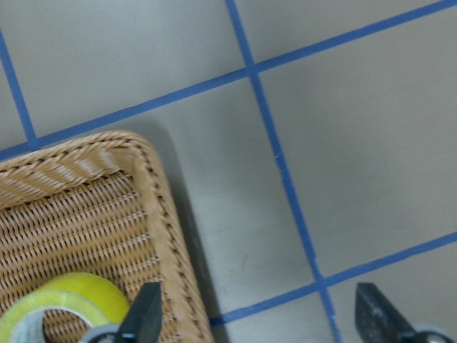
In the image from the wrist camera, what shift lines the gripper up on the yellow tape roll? left by 5.7 inches; down by 2.7 inches
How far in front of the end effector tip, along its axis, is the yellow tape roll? 5.2 inches
